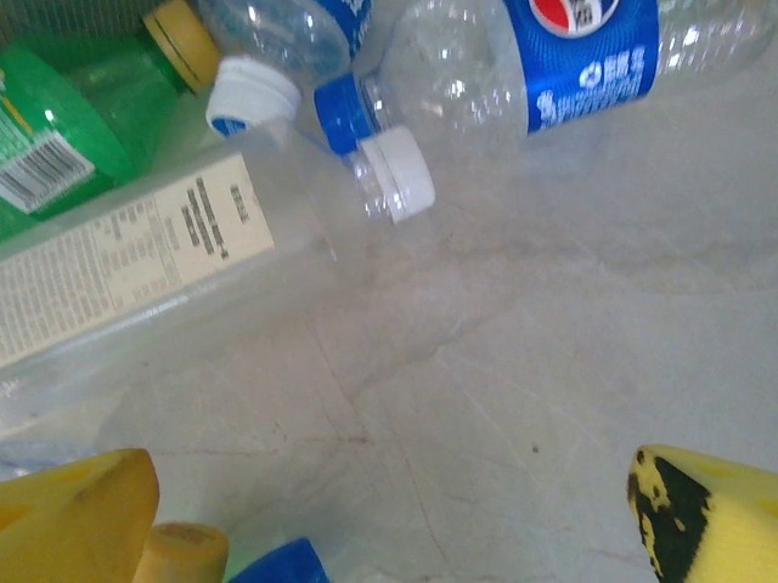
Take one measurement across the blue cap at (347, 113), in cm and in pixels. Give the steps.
Actual size ≈ 1.6 cm
Edge pixels: (321, 124), (363, 107)
Size in the image = √((363 - 321)² + (124 - 107)²) = 45 px
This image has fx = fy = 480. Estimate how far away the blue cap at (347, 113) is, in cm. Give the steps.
Depth = focal length · actual size / size in the image = 480 · 1.6 / 45 = 17.1 cm
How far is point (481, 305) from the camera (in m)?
0.188
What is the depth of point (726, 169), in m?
0.184
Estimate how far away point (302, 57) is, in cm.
17.4
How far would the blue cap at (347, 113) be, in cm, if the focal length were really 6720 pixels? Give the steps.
Depth = focal length · actual size / size in the image = 6720 · 1.6 / 45 = 238.9 cm
